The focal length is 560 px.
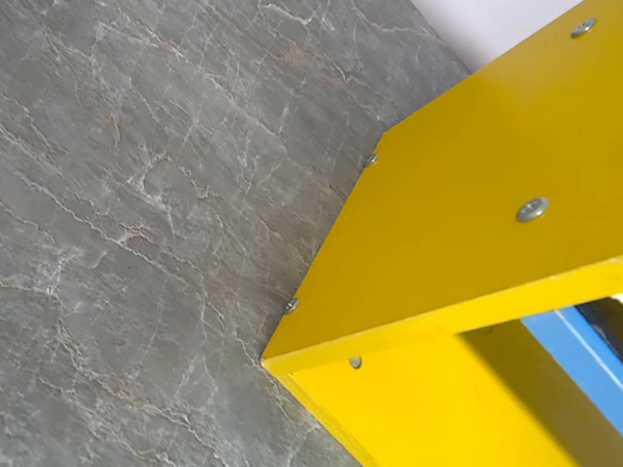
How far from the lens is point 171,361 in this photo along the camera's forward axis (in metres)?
0.265

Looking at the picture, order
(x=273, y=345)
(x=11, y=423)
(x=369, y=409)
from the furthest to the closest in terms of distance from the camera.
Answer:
1. (x=369, y=409)
2. (x=273, y=345)
3. (x=11, y=423)

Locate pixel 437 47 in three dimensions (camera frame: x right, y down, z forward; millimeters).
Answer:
(97, -144, 519)

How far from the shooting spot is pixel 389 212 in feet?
1.044

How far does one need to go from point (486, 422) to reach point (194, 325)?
20.5cm

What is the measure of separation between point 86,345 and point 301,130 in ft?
0.657

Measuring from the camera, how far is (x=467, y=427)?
372 millimetres

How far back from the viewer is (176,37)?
0.334 m

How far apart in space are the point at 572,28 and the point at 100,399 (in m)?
0.281

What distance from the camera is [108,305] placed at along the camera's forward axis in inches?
9.91

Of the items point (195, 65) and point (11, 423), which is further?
point (195, 65)

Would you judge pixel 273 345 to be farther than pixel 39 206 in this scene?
Yes

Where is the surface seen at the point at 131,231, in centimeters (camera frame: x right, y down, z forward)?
(-9.1, -0.1, 27.3)

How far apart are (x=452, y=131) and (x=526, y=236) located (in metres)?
0.130

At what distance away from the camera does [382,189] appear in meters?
0.350

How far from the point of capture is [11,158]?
0.242 metres

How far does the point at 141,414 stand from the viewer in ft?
0.807

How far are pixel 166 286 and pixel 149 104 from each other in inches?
3.88

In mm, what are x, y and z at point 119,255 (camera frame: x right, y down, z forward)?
(-94, 10, 264)

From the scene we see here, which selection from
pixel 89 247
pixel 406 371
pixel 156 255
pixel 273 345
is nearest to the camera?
pixel 89 247

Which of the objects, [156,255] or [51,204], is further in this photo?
[156,255]

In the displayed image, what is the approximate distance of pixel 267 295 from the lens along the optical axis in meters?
0.317

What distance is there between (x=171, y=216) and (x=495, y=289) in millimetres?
159
